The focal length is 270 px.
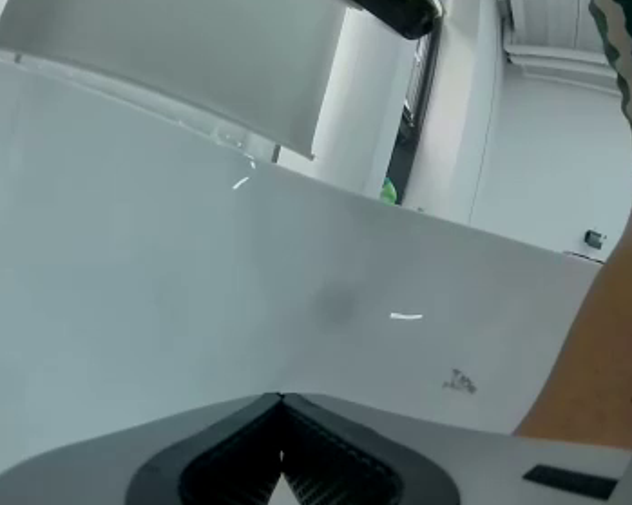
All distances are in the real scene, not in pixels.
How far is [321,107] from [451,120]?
93.9 centimetres

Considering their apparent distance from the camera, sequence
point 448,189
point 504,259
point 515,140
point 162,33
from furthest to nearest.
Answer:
point 515,140
point 448,189
point 162,33
point 504,259

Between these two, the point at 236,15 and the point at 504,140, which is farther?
the point at 504,140

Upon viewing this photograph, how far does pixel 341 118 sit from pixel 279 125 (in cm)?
20.1

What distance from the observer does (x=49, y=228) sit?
167 millimetres

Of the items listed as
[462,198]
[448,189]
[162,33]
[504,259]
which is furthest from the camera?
[462,198]

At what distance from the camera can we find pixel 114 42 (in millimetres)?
348

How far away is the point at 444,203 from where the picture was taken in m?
1.388

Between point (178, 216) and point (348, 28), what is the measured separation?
902 millimetres

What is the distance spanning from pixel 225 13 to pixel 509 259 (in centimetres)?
72.8

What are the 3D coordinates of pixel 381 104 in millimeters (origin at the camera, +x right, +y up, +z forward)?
(190, 417, 723)

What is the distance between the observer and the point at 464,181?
161.6 centimetres

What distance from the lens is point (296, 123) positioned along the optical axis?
2.446 ft

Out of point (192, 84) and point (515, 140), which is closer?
point (192, 84)

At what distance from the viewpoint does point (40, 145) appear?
14.8cm

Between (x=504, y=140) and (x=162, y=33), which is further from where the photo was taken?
(x=504, y=140)

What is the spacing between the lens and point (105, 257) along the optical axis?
21.0 cm

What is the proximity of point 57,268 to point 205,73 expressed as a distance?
1.727 ft

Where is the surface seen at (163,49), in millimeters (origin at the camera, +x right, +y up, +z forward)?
(-288, 412, 424)

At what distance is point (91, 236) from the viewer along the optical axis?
0.196 m

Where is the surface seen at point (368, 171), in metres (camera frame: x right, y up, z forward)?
(0.147, 0.224, 0.744)

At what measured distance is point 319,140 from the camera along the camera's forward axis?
0.827 metres

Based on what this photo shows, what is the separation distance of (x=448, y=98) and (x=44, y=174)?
5.652 feet
